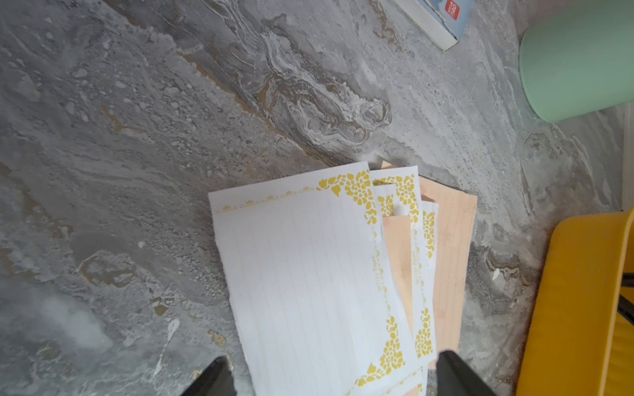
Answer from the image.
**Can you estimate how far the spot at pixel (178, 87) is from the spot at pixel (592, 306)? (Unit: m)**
0.339

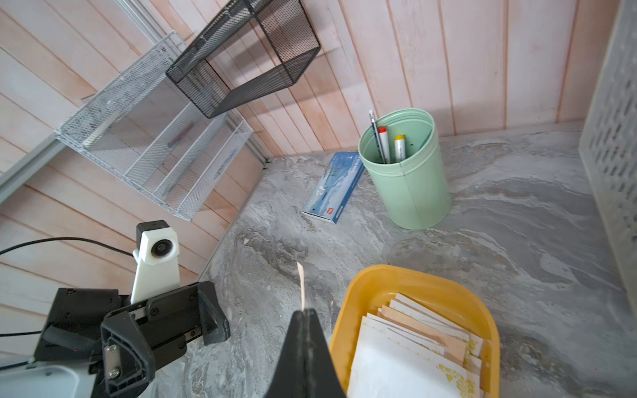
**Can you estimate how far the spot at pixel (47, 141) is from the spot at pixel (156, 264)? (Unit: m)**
0.490

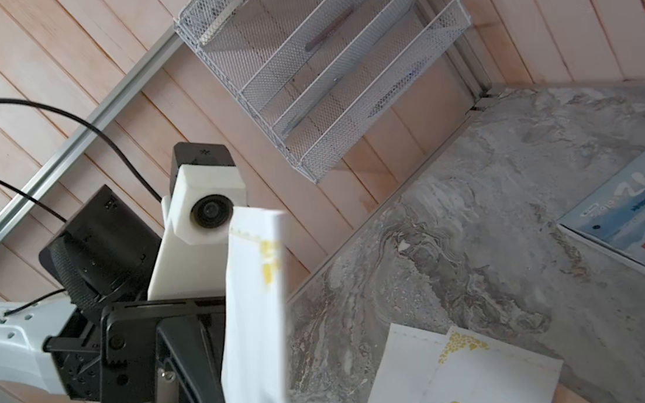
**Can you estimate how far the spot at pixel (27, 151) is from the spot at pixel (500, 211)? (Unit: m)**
0.695

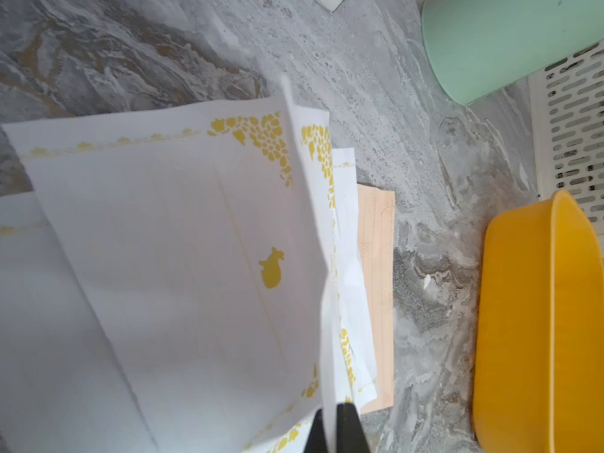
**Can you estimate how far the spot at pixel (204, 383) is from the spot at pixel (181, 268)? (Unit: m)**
0.046

